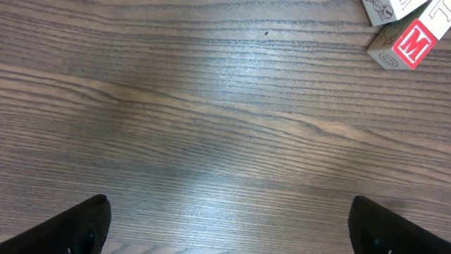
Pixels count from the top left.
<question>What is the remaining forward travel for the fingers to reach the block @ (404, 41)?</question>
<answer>128 millimetres</answer>
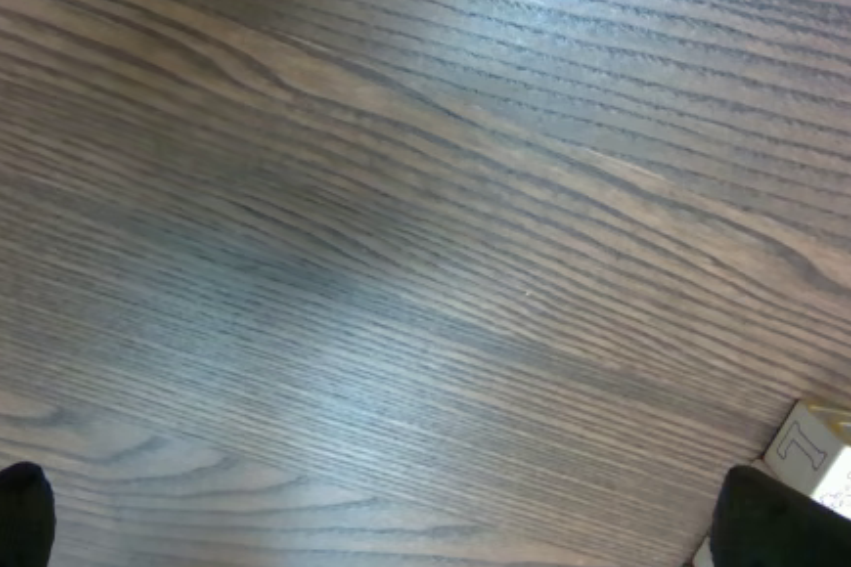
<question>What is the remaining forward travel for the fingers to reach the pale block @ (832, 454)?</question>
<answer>106 millimetres</answer>
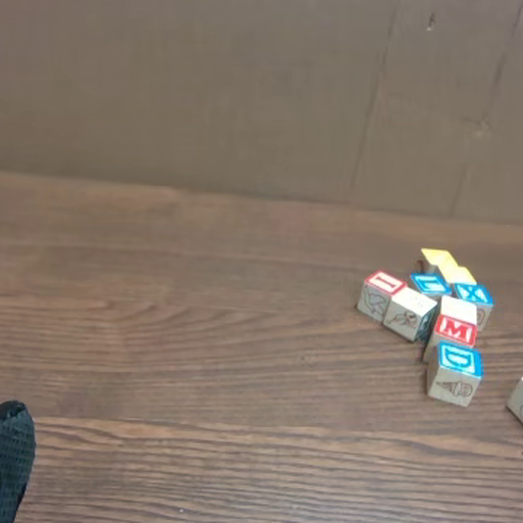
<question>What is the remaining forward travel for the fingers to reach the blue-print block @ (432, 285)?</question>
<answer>298 millimetres</answer>
